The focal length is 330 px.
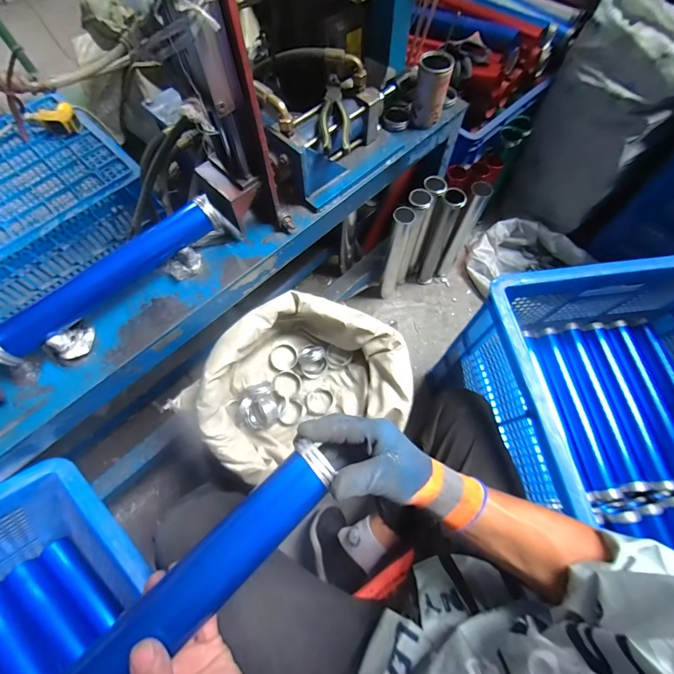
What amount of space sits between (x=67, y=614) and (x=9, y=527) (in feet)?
0.697

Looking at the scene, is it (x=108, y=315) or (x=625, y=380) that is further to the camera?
(x=625, y=380)

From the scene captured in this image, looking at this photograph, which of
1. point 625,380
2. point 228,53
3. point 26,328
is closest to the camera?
point 228,53

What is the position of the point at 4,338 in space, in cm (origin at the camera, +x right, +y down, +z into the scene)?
(-43.4, 0.3, 43.5)

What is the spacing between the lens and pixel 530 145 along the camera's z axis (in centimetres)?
100.7

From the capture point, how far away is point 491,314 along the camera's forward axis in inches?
23.21

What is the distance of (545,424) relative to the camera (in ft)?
1.573

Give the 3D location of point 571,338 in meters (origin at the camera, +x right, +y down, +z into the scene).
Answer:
(0.536, 0.003, 0.759)

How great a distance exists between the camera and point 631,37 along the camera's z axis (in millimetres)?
747

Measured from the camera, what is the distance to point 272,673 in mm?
385

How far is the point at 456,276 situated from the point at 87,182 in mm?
1071

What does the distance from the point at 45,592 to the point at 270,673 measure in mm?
518

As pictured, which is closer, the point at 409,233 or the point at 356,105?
the point at 356,105

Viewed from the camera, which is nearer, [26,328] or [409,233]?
[26,328]

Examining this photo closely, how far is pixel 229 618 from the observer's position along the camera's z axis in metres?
0.402

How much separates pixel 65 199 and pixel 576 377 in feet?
4.119

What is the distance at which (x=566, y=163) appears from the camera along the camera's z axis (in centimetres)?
94.6

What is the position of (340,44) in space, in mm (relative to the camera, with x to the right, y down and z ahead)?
(6, -567, 644)

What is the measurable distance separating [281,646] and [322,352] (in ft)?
1.457

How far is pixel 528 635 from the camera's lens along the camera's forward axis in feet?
0.951

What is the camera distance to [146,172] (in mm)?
703

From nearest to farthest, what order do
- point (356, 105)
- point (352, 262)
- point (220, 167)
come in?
point (220, 167) < point (356, 105) < point (352, 262)

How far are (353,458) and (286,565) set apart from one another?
0.715 ft
